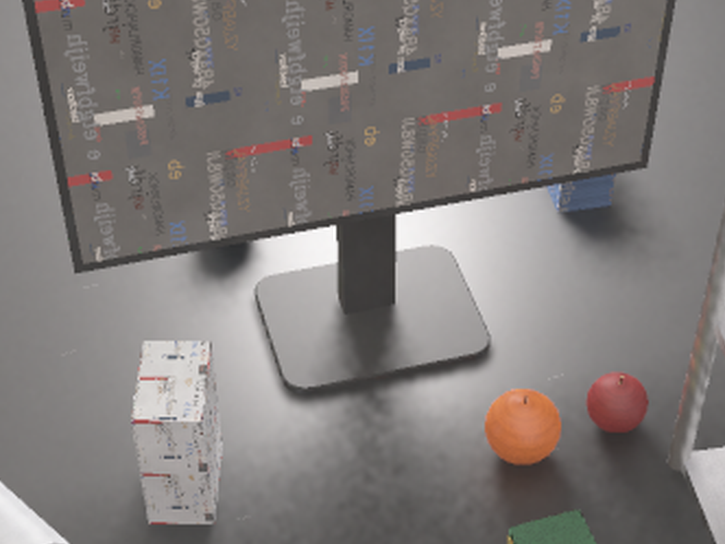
how far apart the monitor at column 354, row 79 and the surface at column 507, row 29
(A) 0.07 meters
(B) 0.04 meters
(C) 0.14 meters
(D) 0.10 meters
=> (C)
What is the distance between the camera and the monitor at column 354, row 79?
(A) 0.15 meters
(B) 1.41 meters
(C) 0.67 meters
(D) 0.32 meters
=> (B)
Estimate the distance that separates the surface at column 667, row 525 and the surface at column 335, row 140.
(A) 0.47 meters
(B) 1.02 meters
=> (A)
Camera distance of the surface at column 566, row 84?
(A) 1.48 meters
(B) 0.50 meters
(C) 0.72 meters
(D) 1.03 meters
=> (A)
